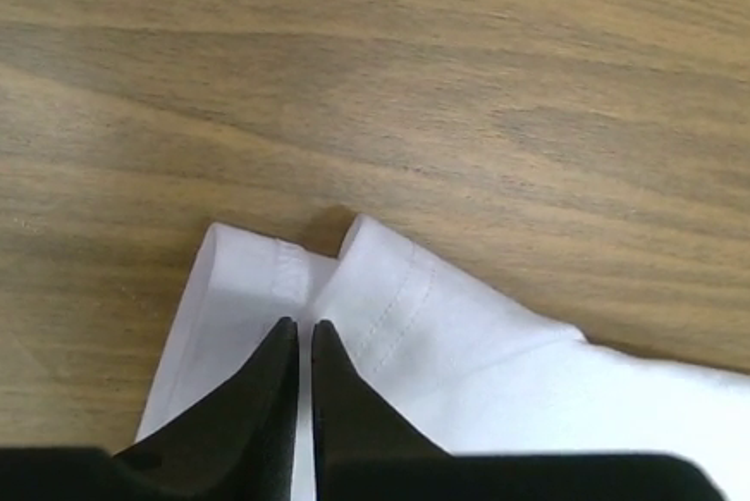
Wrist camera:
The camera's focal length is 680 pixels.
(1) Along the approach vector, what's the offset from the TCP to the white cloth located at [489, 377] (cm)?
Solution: 0.6 centimetres along the approach axis.
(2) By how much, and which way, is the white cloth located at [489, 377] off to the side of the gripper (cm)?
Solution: I'd say 4.8 centimetres right.
